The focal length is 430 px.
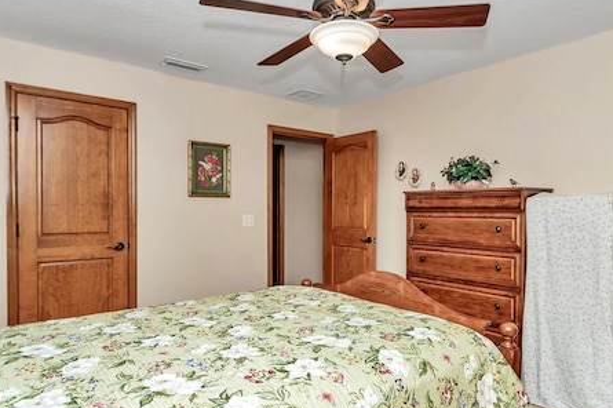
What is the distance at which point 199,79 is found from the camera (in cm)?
405

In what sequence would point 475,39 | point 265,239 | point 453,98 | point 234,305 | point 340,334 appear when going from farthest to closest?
1. point 265,239
2. point 453,98
3. point 475,39
4. point 234,305
5. point 340,334

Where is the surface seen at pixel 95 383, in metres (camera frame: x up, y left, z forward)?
(-0.54, 0.62, 1.33)

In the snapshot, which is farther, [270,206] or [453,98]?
[270,206]

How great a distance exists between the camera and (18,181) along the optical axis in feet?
10.9

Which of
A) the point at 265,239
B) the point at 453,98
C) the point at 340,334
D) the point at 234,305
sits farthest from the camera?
the point at 265,239

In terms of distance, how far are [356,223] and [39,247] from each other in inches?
111

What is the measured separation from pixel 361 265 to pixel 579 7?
2935 millimetres

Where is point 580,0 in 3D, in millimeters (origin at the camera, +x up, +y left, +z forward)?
(1159, -1566, 2355)

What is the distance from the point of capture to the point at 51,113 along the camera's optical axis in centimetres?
344

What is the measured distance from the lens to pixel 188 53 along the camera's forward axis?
3.38m

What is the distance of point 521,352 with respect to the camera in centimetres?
285

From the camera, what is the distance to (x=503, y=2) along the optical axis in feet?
7.88

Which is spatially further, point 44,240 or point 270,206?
point 270,206

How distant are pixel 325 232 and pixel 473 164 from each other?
214 centimetres

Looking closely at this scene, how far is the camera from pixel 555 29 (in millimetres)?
2748

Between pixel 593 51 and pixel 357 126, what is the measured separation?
7.85ft

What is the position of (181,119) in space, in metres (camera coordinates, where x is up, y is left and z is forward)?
(0.76, 1.12, 4.01)

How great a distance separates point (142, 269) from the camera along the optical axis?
3.78m

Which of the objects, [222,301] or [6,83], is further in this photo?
[6,83]

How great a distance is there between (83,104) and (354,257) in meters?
2.86

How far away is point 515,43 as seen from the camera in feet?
9.83

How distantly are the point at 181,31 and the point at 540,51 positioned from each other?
8.53ft
